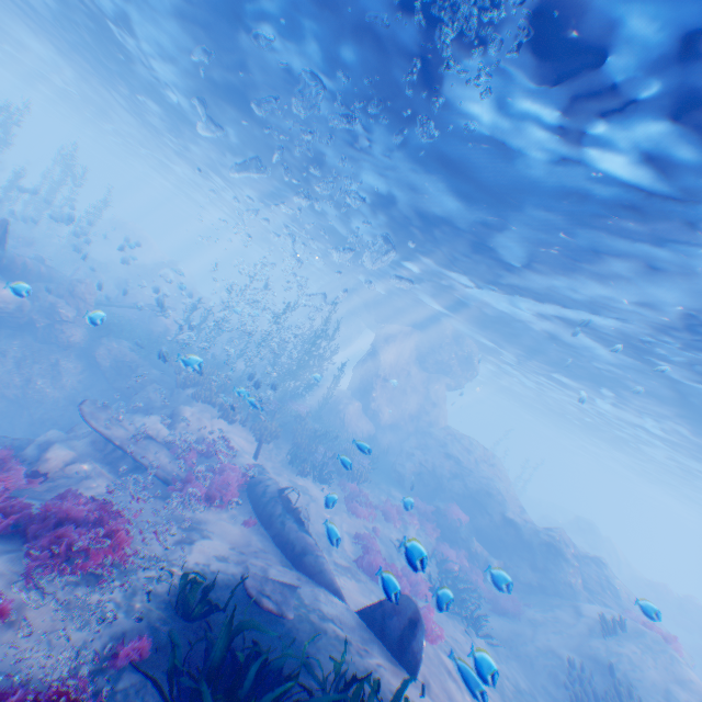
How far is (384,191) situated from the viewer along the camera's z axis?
48.6 ft

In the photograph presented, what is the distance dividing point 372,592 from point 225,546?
15.8 ft

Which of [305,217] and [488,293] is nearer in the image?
[488,293]

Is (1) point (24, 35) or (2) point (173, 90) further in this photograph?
(1) point (24, 35)

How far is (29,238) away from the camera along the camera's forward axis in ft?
69.2

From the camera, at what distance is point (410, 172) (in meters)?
12.4

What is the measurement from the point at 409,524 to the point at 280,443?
7807mm

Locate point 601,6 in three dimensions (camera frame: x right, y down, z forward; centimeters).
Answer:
(382, -526, 535)

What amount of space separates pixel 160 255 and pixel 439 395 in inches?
1420

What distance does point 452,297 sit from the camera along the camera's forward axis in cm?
2284

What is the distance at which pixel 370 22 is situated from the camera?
7.88 meters

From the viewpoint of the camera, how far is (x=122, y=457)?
11.1m

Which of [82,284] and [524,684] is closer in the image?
[524,684]

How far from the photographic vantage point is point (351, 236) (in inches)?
913

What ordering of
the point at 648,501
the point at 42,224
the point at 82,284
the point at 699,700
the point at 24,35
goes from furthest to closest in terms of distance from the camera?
the point at 648,501 > the point at 42,224 > the point at 24,35 > the point at 82,284 > the point at 699,700

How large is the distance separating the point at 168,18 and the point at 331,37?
7702 mm

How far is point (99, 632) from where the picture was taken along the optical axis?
442cm

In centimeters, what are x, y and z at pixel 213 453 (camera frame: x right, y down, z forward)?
(-528, 393, 1346)

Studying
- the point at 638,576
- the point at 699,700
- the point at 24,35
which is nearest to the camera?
the point at 699,700

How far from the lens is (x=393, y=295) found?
106 ft

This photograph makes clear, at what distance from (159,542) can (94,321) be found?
5982mm

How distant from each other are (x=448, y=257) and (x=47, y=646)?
1757cm

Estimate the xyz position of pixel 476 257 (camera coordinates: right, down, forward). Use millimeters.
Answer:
(5552, -4146, 15516)
